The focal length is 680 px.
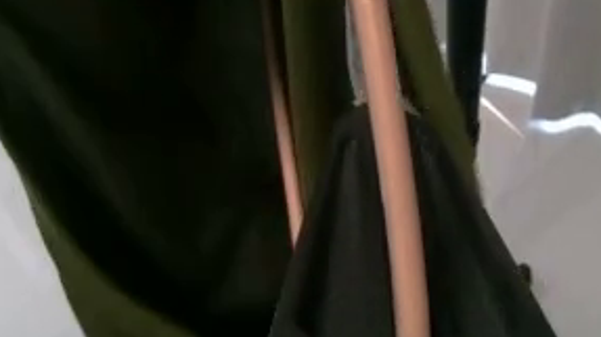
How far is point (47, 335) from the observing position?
1343 mm

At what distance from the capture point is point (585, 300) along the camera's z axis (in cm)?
124.2

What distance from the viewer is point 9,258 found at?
4.897ft

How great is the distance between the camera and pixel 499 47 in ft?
5.334

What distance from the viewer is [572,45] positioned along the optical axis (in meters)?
1.425

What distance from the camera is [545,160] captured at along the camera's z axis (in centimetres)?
148.8
